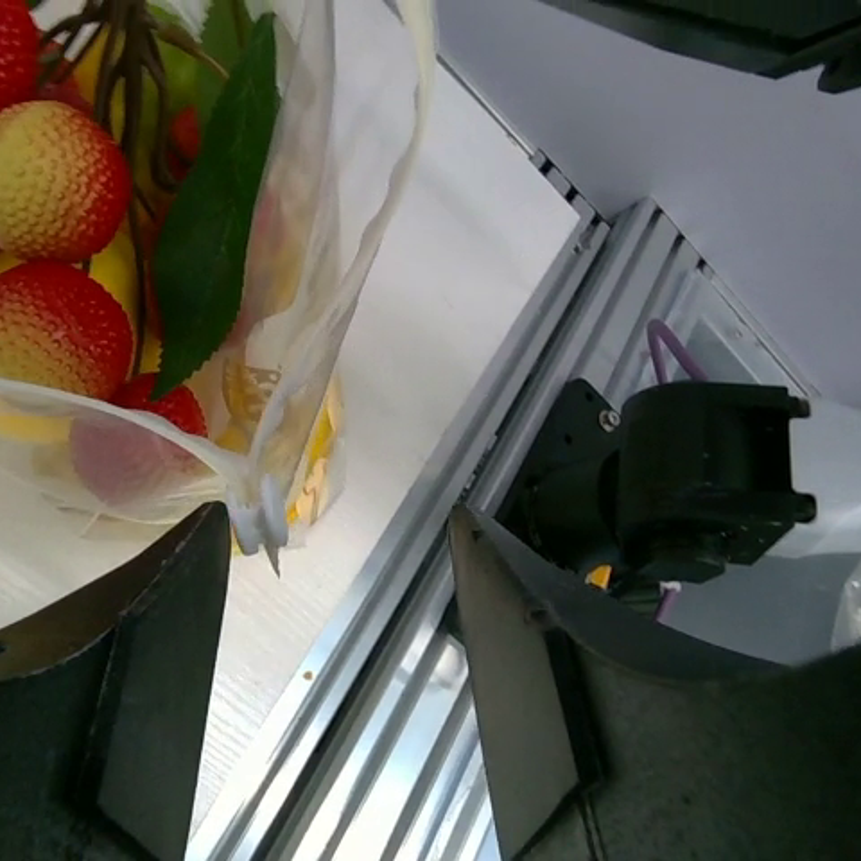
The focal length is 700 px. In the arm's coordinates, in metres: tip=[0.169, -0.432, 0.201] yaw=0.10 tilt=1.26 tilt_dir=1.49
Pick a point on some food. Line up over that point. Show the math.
Food: at (47, 178)
Where the gripper would land: (142, 608)
Offset right in the image ≈ -0.069 m
Offset up in the image ≈ 0.066 m
Image right, in the arm's axes = (cos(yaw), sin(yaw)) = (cos(0.10), sin(0.10)) = (0.995, 0.100)
Image up, in the arm's axes = (-sin(yaw), cos(yaw)) = (-0.100, 0.995)
Move = offset right × image right + offset up × image up = -0.069 × (0.995, 0.100) + 0.066 × (-0.100, 0.995) = (-0.075, 0.059) m
New position = tip + move = (0.169, -0.432) + (-0.075, 0.059) = (0.094, -0.373) m
Distance to move = √((-0.075)² + 0.059²) = 0.095 m
Lined up before the move (within 0.02 m)? 0.095 ≥ 0.02, so no
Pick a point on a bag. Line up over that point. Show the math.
Bag: at (354, 63)
Where the gripper would land: (142, 608)
Offset right in the image ≈ 0.094 m
Offset up in the image ≈ 0.353 m
Image right, in the arm's axes = (cos(yaw), sin(yaw)) = (cos(0.10), sin(0.10)) = (0.995, 0.100)
Image up, in the arm's axes = (-sin(yaw), cos(yaw)) = (-0.100, 0.995)
Move = offset right × image right + offset up × image up = 0.094 × (0.995, 0.100) + 0.353 × (-0.100, 0.995) = (0.058, 0.361) m
New position = tip + move = (0.169, -0.432) + (0.058, 0.361) = (0.227, -0.071) m
Distance to move = √(0.058² + 0.361²) = 0.366 m
Lined up before the move (within 0.02 m)? 0.366 ≥ 0.02, so no
